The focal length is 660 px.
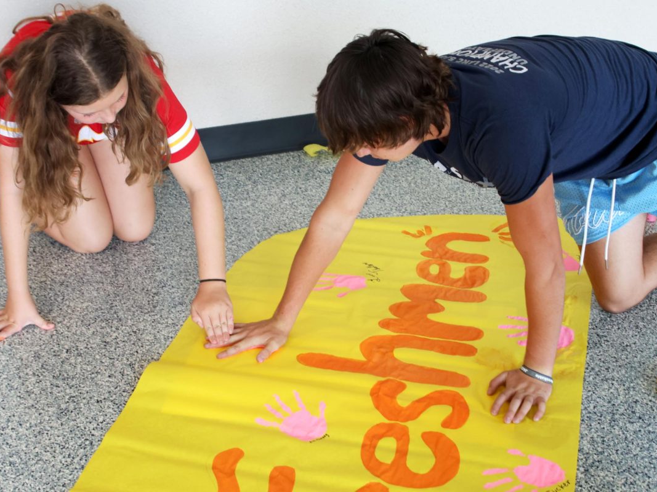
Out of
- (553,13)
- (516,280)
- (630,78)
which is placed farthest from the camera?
(553,13)

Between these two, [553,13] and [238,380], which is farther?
[553,13]

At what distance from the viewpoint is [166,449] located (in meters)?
1.02

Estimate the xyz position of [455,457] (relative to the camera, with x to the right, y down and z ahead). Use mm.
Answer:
(191, 317, 998)

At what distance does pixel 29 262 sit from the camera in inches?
60.5

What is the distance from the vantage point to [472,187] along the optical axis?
71.2 inches

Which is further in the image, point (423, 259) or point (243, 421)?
point (423, 259)

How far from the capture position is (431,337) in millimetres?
1243

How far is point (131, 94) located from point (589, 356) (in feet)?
3.04

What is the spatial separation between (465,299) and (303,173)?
768 millimetres

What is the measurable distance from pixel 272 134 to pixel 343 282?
80 centimetres

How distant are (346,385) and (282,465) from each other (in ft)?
0.64

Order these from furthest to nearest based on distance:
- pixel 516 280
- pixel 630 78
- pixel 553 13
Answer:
pixel 553 13
pixel 516 280
pixel 630 78

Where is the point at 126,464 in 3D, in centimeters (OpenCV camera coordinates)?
(-30, 33, 100)

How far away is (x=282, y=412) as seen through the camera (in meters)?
1.09

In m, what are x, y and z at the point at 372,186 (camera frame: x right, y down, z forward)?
(0.07, -0.10, 1.13)

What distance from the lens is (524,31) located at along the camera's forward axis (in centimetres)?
203

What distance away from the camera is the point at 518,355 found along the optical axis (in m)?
1.19

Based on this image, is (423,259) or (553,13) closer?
(423,259)

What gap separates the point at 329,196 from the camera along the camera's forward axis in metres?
1.14

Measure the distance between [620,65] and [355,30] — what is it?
1.03 m

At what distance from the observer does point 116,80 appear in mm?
1020

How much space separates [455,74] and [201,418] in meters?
0.66
